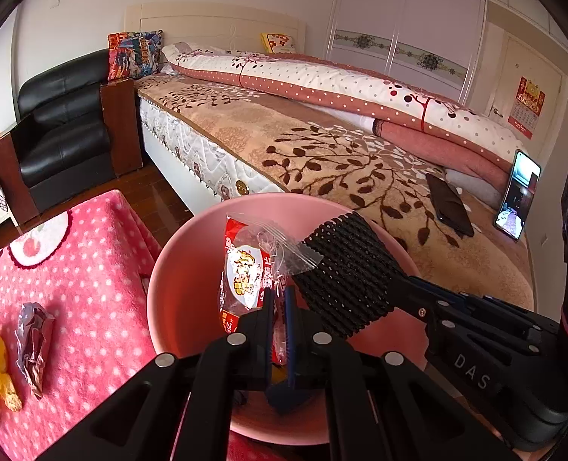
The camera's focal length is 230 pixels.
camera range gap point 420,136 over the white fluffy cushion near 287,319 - Not visible.
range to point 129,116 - 91 centimeters.
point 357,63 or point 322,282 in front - Point 322,282.
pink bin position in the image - 172,287
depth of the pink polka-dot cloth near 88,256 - 18 centimeters.
